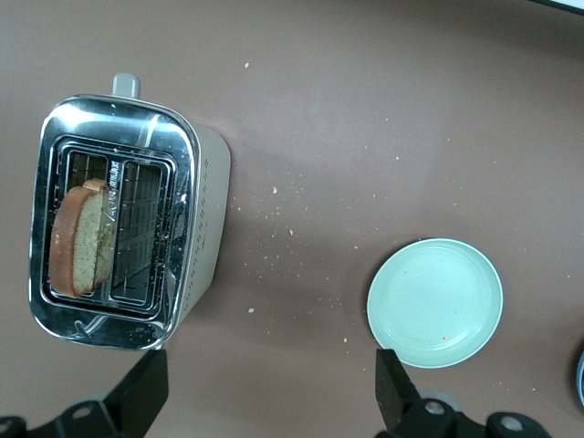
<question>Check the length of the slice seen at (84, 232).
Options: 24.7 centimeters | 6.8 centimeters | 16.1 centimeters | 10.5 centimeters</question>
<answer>10.5 centimeters</answer>
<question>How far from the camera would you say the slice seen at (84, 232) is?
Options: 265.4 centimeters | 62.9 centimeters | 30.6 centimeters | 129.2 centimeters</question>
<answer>30.6 centimeters</answer>
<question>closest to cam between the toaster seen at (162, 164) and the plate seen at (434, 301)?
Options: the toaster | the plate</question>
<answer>the toaster</answer>
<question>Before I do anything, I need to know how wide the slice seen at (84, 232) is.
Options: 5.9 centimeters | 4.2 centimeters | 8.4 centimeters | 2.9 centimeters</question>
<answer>5.9 centimeters</answer>
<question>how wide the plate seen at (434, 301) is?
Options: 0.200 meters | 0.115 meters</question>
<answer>0.200 meters</answer>
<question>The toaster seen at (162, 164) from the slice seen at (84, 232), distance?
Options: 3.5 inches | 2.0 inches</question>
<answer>3.5 inches</answer>
